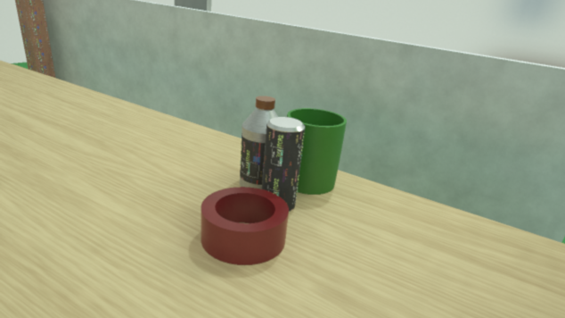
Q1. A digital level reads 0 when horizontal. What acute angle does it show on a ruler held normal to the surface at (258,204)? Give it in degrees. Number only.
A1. 0

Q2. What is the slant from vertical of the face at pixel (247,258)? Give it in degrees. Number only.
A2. 0

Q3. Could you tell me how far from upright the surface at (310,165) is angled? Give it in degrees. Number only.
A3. 1

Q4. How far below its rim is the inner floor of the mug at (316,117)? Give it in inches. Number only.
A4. 4.5

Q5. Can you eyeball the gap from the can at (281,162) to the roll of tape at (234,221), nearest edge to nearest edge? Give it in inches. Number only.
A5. 0.8

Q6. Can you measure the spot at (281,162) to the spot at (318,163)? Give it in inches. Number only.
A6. 3.9

